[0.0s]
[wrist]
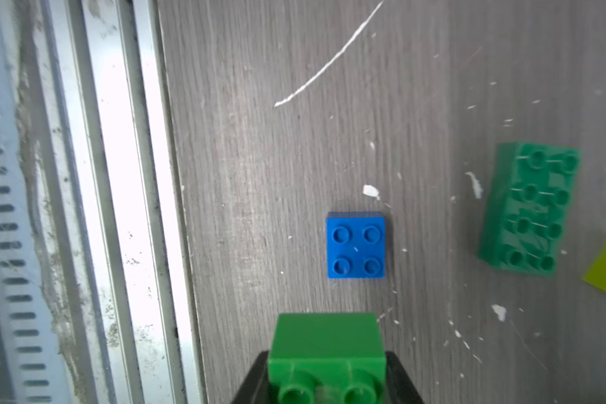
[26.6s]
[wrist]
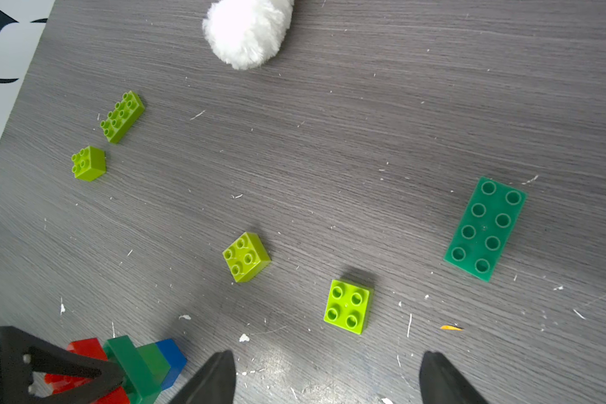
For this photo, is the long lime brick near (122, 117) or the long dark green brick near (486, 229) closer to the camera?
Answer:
the long dark green brick
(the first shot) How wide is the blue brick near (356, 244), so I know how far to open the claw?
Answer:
roughly 3.1 centimeters
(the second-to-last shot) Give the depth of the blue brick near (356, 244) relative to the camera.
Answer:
Close to 15.3 centimeters.
